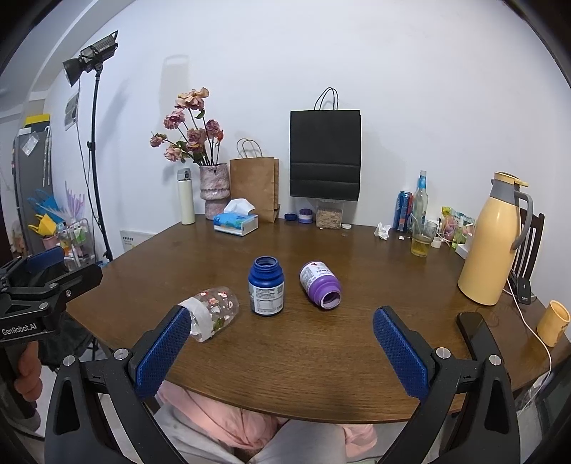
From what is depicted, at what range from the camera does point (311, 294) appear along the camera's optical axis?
0.397 metres

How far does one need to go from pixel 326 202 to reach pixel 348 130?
0.925 ft

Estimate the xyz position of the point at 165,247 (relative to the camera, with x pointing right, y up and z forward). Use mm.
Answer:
(-384, -19, 648)

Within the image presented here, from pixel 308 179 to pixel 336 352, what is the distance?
0.598 metres

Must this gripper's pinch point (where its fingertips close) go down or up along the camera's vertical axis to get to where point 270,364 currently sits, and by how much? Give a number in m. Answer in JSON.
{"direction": "down", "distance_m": 0.140}

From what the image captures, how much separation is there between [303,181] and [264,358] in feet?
2.026

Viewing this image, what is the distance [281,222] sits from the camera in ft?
2.942

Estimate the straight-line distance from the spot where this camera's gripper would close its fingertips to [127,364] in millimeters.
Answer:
94

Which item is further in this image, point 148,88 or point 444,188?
point 148,88

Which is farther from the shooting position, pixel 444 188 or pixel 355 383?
pixel 444 188

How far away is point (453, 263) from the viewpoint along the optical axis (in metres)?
0.545

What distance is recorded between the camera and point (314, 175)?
739 mm

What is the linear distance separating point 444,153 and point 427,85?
0.304m

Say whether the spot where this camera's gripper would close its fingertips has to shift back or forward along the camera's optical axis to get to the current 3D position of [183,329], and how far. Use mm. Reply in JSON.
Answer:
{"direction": "back", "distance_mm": 31}

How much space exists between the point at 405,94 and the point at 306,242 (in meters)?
0.725

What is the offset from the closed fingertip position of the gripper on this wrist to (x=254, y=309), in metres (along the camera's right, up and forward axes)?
(-0.052, -0.085, 0.252)

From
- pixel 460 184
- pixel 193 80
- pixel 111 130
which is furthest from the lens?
pixel 111 130

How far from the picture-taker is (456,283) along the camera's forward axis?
44.7 centimetres

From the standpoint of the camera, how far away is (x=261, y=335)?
33.8 centimetres

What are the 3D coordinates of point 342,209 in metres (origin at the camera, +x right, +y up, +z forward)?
(0.228, 0.125, 0.809)

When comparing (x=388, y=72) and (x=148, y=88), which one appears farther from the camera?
(x=148, y=88)

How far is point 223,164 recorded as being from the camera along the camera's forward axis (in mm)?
866

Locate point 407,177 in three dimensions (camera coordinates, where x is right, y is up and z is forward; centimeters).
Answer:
(50.8, 26.4, 76.0)

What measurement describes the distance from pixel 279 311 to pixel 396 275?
323 millimetres

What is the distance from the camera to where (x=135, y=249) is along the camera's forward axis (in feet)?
2.058

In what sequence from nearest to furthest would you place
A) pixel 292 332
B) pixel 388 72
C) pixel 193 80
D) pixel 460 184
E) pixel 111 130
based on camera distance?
pixel 292 332 → pixel 388 72 → pixel 460 184 → pixel 193 80 → pixel 111 130

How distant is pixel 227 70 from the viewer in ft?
2.431
